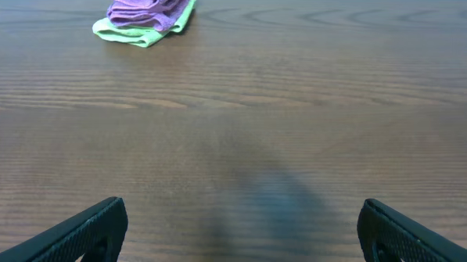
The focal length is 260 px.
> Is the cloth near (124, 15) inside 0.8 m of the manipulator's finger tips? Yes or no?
yes
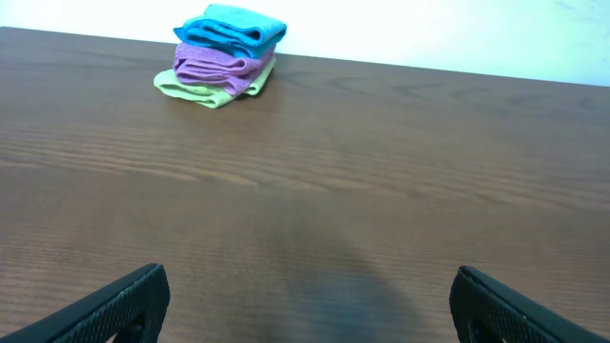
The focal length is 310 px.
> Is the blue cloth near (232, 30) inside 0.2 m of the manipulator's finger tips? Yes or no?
no
